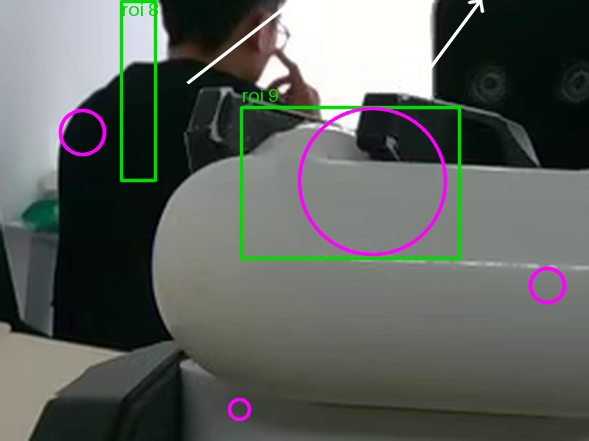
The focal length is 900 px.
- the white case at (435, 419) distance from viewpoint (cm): 8.2
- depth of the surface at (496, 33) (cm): 19.2
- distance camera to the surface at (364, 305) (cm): 7.6
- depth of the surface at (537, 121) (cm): 19.1
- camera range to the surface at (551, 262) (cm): 7.5
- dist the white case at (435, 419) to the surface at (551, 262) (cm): 1.9
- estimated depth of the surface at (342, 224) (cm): 7.9
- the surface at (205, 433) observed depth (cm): 8.7
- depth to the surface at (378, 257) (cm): 7.7
